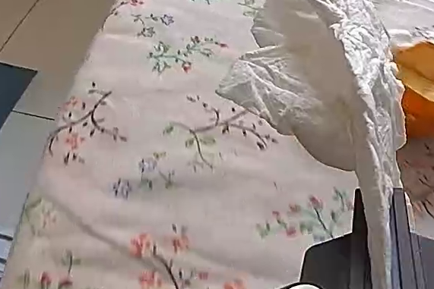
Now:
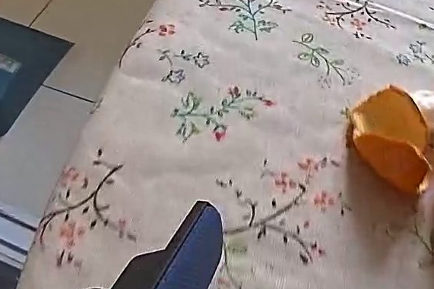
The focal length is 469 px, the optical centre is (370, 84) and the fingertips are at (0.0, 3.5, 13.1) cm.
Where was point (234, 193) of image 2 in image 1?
[201, 105]
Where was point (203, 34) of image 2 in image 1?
[166, 3]
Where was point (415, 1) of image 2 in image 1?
out of view
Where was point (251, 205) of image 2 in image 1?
[215, 112]
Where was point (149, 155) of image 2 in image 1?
[131, 84]
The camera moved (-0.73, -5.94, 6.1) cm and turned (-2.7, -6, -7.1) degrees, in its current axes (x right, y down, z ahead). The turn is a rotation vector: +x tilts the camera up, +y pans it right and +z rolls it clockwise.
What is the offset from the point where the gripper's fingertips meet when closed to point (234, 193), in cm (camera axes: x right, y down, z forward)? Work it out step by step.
In image 1: (201, 105)
Lens distortion: small
Corrected for the turn = (201, 105) rotated by (2.7, 6, 7.1) degrees = (255, 65)
Shift in y = 65 - 193 = -128 px
Pixels from centre = 65 - 84 = -19 px
Depth = (focal length * move down - pixels from centre * move ahead) / shift = (469 * (-5.94) - (-19) * 6.1) / (-128) = (-2785.86 - (-115.9)) / (-128) = -2669.96 / (-128) = 20.9 cm
Right of the camera: about -6.4 cm
Down from the camera: about 5.1 cm
Offset = (right, down, depth) - fingertips = (-6.4, 5.1, 20.9) - (0.0, 3.5, 13.1) = (-6.4, 1.6, 7.8) cm
Between the fingers? no
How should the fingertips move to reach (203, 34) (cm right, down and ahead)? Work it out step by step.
In image 1: (166, 3)
Lens distortion: too large to triangulate
Depth by eye: about 25.7 cm
Right of the camera: about -9.6 cm
Down from the camera: about -2.9 cm
Offset = (right, down, depth) - fingertips = (-9.6, -2.9, 25.7) - (0.0, 3.5, 13.1) = (-9.6, -6.4, 12.6) cm
Between the fingers? no
